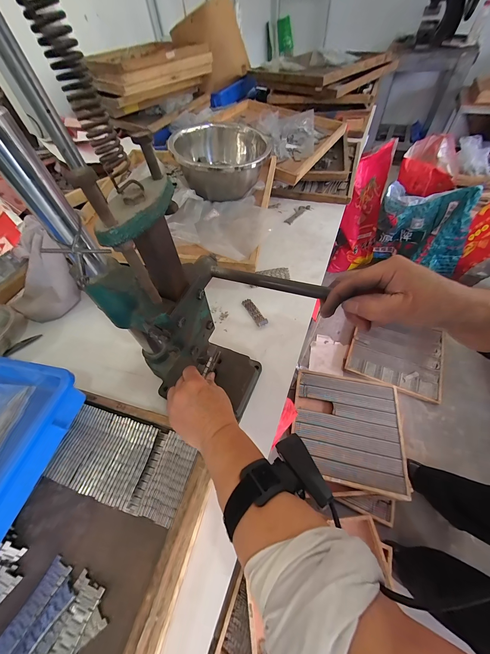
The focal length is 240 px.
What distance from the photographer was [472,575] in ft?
2.22

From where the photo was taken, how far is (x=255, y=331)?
0.47 meters

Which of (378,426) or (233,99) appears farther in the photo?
(233,99)

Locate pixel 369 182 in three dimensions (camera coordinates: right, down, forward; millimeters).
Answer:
(675, -787, 1321)

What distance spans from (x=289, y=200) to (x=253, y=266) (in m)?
0.45

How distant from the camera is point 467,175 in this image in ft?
5.85

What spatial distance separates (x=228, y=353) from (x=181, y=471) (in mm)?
186

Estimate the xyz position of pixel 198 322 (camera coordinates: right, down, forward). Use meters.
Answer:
(-0.052, -0.005, 0.273)

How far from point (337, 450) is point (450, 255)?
1072 millimetres

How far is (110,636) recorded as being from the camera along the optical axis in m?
0.24

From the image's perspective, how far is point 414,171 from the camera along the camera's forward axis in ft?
3.88

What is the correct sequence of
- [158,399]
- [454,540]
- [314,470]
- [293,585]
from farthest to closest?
[454,540] > [158,399] > [314,470] > [293,585]

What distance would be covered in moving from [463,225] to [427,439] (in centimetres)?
91.1

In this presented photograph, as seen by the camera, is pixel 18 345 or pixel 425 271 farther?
pixel 18 345

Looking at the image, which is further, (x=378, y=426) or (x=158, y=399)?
(x=378, y=426)

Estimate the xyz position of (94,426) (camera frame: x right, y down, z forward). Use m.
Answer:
(-0.210, 0.139, 0.339)

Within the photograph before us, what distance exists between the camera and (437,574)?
27.63 inches

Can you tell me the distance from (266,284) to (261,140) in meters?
0.47

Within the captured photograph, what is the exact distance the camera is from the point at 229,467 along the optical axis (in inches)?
9.62

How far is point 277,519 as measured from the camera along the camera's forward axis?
19.9cm

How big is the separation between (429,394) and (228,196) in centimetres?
120.6

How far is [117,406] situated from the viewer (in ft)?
1.16

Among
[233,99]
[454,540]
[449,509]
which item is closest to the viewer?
[449,509]
